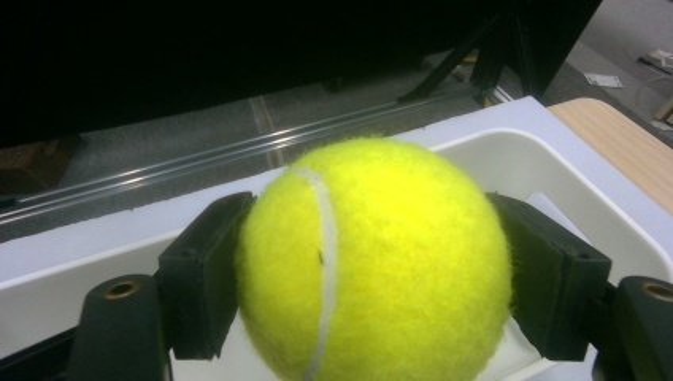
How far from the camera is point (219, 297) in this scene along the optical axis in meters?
0.07

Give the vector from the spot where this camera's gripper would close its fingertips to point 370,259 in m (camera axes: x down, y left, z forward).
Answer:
(0.006, 0.003, -0.049)

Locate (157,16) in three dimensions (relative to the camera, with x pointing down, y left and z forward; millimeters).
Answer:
(-438, 449, 864)

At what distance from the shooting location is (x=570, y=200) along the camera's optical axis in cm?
16.2

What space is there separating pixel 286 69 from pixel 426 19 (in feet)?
1.62

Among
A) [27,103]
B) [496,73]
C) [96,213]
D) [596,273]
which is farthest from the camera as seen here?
[496,73]

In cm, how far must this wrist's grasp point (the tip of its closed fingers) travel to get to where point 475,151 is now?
9.4

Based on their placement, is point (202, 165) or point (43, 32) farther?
point (202, 165)

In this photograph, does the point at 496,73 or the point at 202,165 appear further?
the point at 496,73

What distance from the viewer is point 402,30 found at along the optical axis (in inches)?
45.51

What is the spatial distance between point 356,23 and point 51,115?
3.070 ft

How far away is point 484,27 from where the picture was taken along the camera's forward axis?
1183 mm

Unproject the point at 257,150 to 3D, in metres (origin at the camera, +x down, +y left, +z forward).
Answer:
(-0.138, 0.268, 1.186)

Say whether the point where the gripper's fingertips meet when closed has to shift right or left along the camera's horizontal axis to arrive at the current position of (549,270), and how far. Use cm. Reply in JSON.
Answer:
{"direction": "right", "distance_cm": 3.5}

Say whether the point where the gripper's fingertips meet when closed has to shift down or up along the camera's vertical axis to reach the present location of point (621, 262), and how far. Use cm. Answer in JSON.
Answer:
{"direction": "down", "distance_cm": 2.4}

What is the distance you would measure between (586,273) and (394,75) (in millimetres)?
1485

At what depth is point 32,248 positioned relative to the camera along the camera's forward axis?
0.774 ft

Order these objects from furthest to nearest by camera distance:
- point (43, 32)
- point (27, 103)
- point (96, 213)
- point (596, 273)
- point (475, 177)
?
point (96, 213) > point (27, 103) > point (43, 32) > point (475, 177) > point (596, 273)

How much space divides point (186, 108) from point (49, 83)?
0.34m

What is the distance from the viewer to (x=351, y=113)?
4.282ft

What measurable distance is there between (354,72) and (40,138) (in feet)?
3.34

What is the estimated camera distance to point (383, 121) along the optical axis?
1.30 m

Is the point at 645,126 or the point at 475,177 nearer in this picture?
the point at 475,177

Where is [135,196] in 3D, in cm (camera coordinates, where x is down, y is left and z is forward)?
(1.9, 64.0, 109.7)

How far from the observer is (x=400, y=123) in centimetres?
130.5

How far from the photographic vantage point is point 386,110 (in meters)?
1.33

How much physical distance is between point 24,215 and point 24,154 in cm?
18.2
